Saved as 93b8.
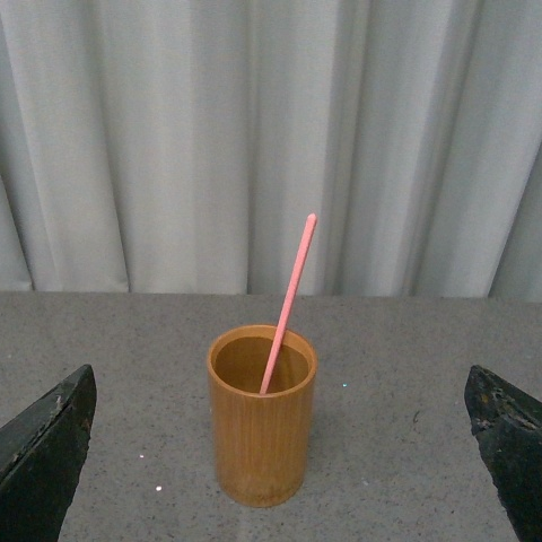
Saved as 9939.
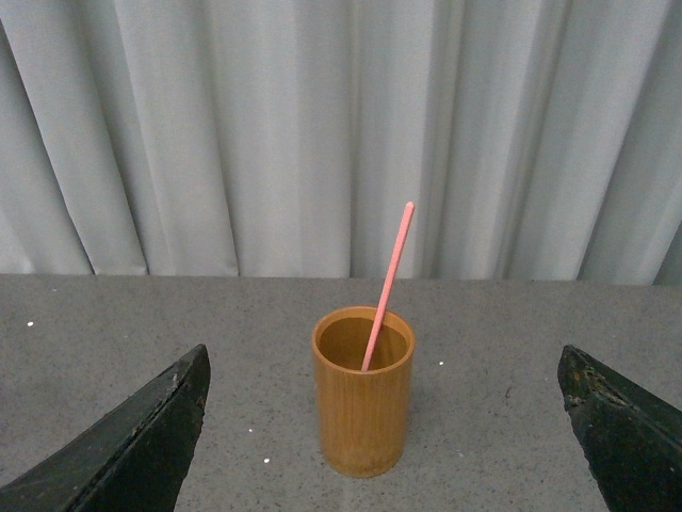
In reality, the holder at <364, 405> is 0.074 m wide.
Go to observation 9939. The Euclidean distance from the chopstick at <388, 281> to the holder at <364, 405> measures 0.103 m.
